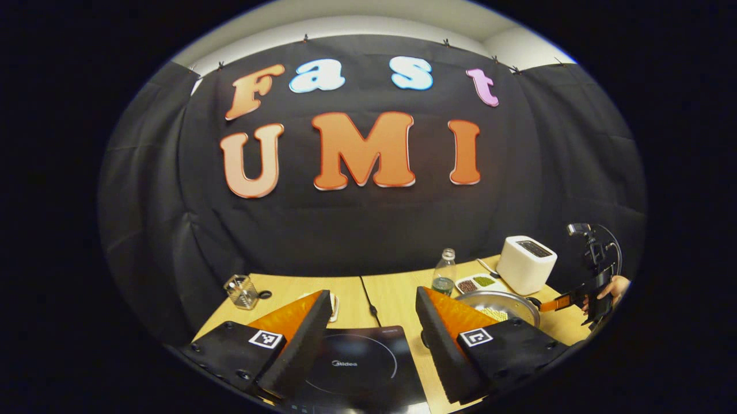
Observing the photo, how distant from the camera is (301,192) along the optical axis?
0.510m

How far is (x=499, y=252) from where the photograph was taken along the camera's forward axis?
73.8cm

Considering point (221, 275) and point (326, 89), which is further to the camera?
point (221, 275)

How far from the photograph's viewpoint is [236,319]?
0.333 m

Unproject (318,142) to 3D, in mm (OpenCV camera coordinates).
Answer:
(-141, -214, 473)

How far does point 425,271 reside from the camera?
26.59 inches

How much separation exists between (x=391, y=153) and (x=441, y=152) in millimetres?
170

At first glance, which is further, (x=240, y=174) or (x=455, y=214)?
(x=455, y=214)

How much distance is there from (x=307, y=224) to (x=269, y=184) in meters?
0.188

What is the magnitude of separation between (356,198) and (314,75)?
487 millimetres

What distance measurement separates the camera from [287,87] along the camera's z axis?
1.377 ft

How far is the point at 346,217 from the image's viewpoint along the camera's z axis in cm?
55.1

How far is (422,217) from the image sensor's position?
0.594 metres

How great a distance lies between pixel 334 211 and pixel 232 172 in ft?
1.292

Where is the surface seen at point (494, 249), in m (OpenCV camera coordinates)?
(0.629, 0.234, 0.726)

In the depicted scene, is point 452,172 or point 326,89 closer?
point 326,89

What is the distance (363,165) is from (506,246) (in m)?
0.589

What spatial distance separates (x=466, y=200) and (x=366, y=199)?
1.234 ft

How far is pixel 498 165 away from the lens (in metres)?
0.578

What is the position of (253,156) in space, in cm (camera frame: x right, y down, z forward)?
(-36.7, -18.8, 47.6)

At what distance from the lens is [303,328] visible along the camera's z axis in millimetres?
81
